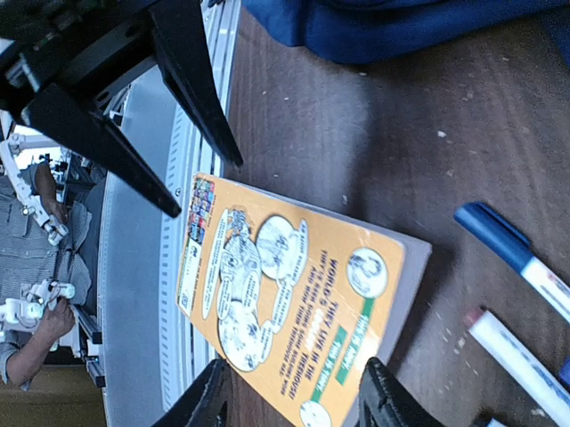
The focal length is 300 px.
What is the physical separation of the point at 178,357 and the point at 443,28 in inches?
14.58

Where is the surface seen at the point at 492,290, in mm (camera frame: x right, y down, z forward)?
(93, 36, 114)

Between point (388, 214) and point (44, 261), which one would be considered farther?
point (44, 261)

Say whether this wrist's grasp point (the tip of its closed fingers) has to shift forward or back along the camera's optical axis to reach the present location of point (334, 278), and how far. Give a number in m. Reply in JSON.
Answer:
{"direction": "forward", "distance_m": 0.054}

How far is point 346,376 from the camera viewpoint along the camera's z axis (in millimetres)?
133

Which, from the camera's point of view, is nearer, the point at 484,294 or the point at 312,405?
the point at 484,294

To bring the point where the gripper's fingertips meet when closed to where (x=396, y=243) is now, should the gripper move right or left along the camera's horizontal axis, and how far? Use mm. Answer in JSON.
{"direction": "right", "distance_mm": 42}

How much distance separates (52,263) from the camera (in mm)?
755

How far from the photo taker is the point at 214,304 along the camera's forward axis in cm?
21.8

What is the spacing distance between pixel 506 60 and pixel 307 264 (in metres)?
0.156

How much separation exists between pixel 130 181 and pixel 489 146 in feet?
0.535

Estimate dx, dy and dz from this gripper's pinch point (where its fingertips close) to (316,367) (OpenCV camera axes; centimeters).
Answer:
(1.3, 2.8, 5.3)

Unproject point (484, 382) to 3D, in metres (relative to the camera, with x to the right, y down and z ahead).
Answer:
(0.092, 0.081, 0.106)

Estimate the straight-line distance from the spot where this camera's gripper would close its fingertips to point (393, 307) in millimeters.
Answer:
55

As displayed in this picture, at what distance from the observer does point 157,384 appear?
1.088 feet

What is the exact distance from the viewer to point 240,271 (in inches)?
7.83

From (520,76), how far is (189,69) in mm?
156

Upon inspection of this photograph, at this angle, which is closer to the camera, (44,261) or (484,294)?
(484,294)

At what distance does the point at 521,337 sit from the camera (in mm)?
99

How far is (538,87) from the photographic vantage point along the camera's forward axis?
0.105 metres

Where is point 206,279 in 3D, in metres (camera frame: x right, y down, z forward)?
(-0.066, 0.054, 0.229)

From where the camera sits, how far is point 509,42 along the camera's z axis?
11.5 centimetres

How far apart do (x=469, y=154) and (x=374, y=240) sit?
6.7cm

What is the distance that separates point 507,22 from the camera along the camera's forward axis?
4.51 inches

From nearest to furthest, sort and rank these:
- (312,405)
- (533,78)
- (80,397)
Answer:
(533,78) < (312,405) < (80,397)

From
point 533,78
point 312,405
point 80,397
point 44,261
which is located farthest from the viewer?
point 80,397

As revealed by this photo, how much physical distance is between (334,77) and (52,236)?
0.965 metres
